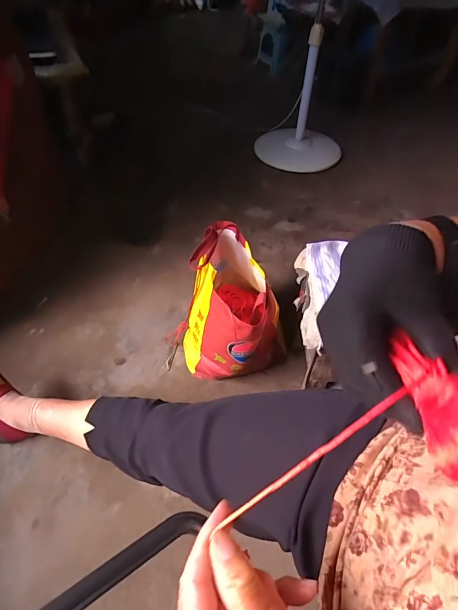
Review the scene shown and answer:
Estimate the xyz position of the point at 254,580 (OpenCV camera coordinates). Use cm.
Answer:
(1.5, 15.8, 21.0)

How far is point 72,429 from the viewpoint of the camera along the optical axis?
66.2cm

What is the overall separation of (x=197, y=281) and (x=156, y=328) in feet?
0.930

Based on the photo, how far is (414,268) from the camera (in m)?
0.255

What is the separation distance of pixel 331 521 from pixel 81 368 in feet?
2.449

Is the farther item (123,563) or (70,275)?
(70,275)

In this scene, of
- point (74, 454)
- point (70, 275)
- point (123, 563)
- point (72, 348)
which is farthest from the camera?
point (70, 275)

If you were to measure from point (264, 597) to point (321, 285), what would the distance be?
501 mm

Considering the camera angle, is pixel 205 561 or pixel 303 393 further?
pixel 303 393

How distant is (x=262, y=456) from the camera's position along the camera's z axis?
44.9 centimetres

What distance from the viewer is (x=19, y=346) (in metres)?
0.919

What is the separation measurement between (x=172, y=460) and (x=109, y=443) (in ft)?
0.551

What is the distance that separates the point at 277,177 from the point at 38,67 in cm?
87.9

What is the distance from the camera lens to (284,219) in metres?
1.297

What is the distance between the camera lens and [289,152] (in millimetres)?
1477

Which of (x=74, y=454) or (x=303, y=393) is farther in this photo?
(x=74, y=454)

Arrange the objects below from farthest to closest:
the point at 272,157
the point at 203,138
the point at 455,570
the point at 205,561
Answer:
the point at 203,138 → the point at 272,157 → the point at 205,561 → the point at 455,570

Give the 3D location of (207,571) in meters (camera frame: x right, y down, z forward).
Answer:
(-0.013, 0.158, 0.218)

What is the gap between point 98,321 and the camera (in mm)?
1016

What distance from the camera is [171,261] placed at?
3.886ft

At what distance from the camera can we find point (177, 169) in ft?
6.148

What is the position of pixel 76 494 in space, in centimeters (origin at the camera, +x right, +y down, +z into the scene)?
(-30.3, 37.8, 73.1)

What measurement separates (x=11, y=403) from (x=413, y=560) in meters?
0.725
